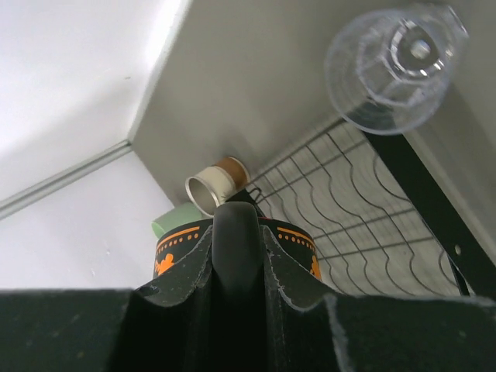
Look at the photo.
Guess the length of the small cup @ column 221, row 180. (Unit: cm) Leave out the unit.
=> 10.9
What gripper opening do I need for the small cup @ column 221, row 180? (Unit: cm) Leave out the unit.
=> 6.0
